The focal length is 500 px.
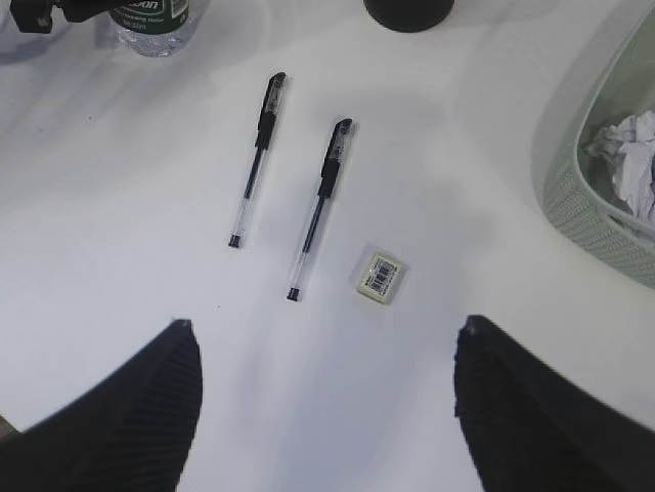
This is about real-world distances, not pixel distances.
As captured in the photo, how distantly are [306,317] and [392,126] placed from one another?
0.545 feet

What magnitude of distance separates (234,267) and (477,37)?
0.276 m

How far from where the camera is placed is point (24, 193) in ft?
1.321

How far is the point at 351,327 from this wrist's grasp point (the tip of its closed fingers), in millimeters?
246

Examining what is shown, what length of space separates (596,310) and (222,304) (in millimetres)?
268

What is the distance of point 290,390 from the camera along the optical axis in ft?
1.153

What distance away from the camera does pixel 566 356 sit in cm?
35.0

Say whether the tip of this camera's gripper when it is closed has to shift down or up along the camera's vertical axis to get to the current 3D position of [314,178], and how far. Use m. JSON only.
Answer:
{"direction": "up", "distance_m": 0.063}

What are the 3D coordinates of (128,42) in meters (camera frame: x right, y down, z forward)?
(-0.167, -0.153, 0.421)

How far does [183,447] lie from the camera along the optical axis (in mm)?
106

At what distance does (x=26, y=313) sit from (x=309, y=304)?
0.689 ft

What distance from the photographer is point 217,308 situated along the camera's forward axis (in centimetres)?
37.0

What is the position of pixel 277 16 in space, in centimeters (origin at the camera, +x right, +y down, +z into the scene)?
(-4.5, -18.2, 43.8)

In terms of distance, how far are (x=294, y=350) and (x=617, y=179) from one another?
0.246 metres

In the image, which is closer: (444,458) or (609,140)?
(444,458)

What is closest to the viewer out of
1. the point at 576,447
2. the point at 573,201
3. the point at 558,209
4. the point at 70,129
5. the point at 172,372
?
the point at 576,447

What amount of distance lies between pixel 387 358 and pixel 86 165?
28.0 cm

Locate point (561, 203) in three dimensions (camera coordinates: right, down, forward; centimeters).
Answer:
(15.2, -1.5, 33.1)

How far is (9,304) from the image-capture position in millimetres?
377

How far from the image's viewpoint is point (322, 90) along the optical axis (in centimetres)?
41.7

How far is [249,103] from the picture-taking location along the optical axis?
0.416m

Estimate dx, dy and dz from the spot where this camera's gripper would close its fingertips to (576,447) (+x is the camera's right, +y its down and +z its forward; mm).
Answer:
(34, 4, -53)

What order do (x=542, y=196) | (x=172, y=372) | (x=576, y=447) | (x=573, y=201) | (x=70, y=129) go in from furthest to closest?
1. (x=70, y=129)
2. (x=542, y=196)
3. (x=573, y=201)
4. (x=172, y=372)
5. (x=576, y=447)

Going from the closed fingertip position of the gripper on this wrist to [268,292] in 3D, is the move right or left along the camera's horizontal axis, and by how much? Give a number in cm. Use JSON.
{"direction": "left", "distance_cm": 4.4}

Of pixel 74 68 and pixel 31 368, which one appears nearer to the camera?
pixel 31 368

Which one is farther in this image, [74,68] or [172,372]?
[74,68]

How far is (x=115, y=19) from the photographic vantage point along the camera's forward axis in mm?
388
